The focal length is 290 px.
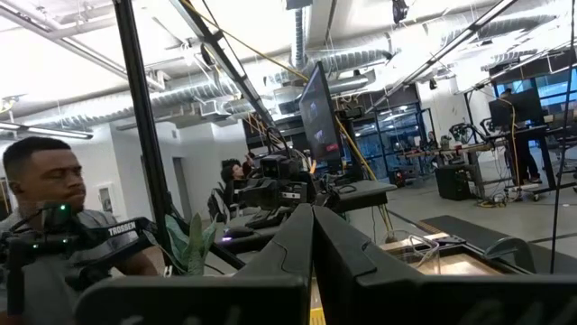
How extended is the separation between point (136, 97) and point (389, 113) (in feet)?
17.226

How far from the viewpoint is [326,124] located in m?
1.160

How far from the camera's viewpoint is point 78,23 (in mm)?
2619

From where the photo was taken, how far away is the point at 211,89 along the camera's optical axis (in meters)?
4.542

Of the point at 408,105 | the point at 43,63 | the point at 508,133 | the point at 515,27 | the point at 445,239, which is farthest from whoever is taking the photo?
the point at 408,105

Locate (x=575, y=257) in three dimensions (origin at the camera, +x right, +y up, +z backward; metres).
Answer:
(2.171, -0.704, -2.185)

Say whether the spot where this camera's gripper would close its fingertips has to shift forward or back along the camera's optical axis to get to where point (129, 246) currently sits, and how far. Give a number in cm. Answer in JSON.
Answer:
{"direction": "forward", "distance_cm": 57.4}

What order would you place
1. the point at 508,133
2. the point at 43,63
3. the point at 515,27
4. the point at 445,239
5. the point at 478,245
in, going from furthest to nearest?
the point at 515,27
the point at 508,133
the point at 43,63
the point at 445,239
the point at 478,245

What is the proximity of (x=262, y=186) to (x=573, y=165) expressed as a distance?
4.704 meters

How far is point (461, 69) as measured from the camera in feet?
16.453

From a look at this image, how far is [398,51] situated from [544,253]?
3.162 metres

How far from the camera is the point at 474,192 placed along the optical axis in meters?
4.331

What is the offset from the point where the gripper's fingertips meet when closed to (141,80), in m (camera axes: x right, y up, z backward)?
(-0.395, 0.238, -0.657)

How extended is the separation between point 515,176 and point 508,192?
24.9 centimetres

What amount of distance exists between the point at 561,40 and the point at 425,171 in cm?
279.4

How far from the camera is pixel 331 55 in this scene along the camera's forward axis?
4301 millimetres

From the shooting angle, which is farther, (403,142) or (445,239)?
(403,142)

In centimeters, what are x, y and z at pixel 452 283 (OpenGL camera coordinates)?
(2.0, -1.4, -3.5)

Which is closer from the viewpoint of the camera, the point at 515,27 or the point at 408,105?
the point at 515,27

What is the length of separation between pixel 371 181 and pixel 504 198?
3515 millimetres

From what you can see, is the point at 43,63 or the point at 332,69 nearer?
the point at 43,63

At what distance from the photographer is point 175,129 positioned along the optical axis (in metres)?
5.409

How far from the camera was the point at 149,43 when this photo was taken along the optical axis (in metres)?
3.496

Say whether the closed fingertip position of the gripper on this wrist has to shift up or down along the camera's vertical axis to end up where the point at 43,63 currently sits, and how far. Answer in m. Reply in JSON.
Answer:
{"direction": "up", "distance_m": 1.134}

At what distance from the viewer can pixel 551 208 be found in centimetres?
330.1

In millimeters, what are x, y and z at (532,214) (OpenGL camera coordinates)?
(2738, -561, -3228)

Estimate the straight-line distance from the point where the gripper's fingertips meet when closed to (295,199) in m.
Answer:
0.495
